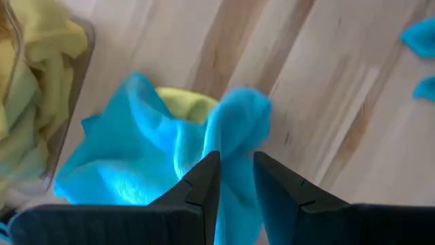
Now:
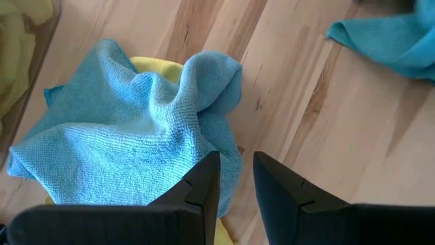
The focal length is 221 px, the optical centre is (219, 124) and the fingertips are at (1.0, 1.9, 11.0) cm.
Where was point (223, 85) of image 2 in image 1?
[249, 128]
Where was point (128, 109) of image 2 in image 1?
[156, 150]
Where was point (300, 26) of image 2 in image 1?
[339, 56]
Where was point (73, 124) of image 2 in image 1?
[106, 162]
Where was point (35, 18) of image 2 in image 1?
[71, 53]
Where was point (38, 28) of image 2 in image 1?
[75, 60]
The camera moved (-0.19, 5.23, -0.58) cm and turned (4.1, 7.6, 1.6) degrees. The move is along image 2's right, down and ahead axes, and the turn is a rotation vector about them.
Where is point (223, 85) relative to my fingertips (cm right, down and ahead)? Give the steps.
In image 1: (249, 128)
Lens distortion: small
Corrected for the turn = (249, 128) rotated by (-4.1, -7.6, -1.6) degrees = (220, 143)
Parallax in y = 143 - 85 = 58 px
Pixels from centre = 143 - 124 = 19 px
Depth = (focal length * move down - pixels from centre * move ahead) / parallax = (221 * 5.23 - 19 * (-0.58)) / 58 = (1155.83 - (-11.02)) / 58 = 1166.85 / 58 = 20.1 cm
Right of the camera = (x - centre x) * depth / focal length = (223 - 219) * 20.1 / 221 = 0.4 cm
Down from the camera = (y - centre y) * depth / focal length = (85 - 124) * 20.1 / 221 = -3.5 cm
From the fingertips = (right, down, depth) - fingertips = (0.4, -3.5, 20.1) - (1.0, 1.9, 11.0) = (-0.6, -5.4, 9.1) cm
Between the fingers? no
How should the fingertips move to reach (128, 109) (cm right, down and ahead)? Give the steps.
In image 1: (156, 150)
Lens distortion: small
Corrected for the turn = (156, 150) rotated by (-4.1, -7.6, -1.6) degrees = (123, 170)
Parallax in y = 170 - 109 = 61 px
Pixels from centre = 170 - 124 = 46 px
Depth = (focal length * move down - pixels from centre * move ahead) / parallax = (221 * 5.23 - 46 * (-0.58)) / 61 = (1155.83 - (-26.68)) / 61 = 1182.51 / 61 = 19.4 cm
Right of the camera = (x - centre x) * depth / focal length = (128 - 219) * 19.4 / 221 = -8.0 cm
Down from the camera = (y - centre y) * depth / focal length = (109 - 124) * 19.4 / 221 = -1.3 cm
From the fingertips = (right, down, depth) - fingertips = (-8.0, -1.3, 19.4) - (1.0, 1.9, 11.0) = (-9.0, -3.2, 8.4) cm
Between the fingers? no
